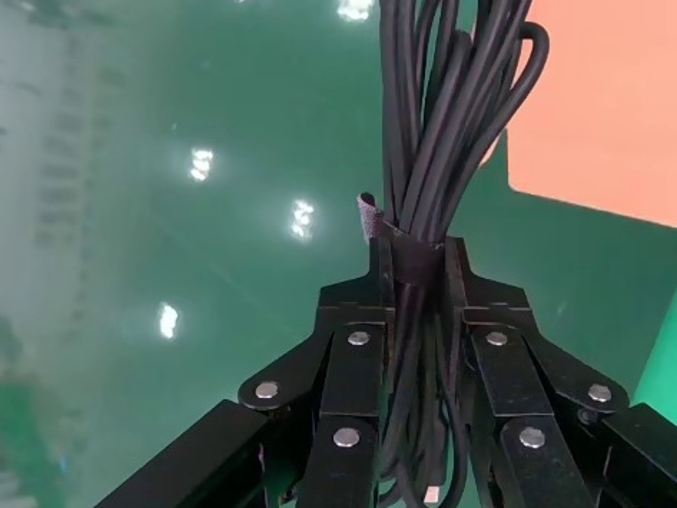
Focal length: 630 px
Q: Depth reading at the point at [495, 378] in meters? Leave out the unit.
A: 0.108
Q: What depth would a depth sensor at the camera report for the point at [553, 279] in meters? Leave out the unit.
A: 0.481
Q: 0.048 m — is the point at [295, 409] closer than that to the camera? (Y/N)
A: N
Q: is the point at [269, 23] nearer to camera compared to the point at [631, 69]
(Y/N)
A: N
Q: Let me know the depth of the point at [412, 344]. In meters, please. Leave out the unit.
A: 0.158
